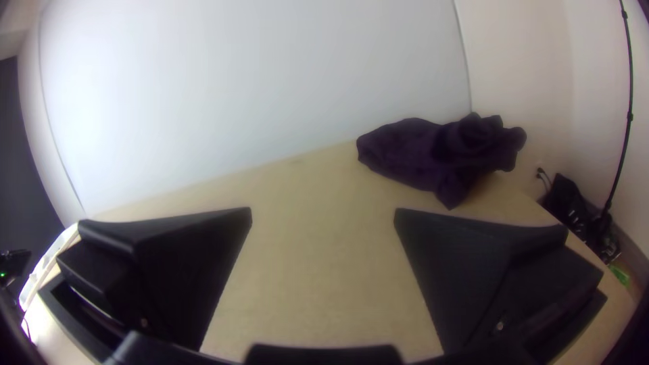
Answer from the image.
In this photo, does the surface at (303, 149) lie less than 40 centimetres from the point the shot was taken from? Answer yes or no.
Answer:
No.
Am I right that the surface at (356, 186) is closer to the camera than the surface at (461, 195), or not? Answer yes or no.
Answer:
No.
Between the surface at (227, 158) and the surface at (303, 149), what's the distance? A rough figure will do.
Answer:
23 centimetres.
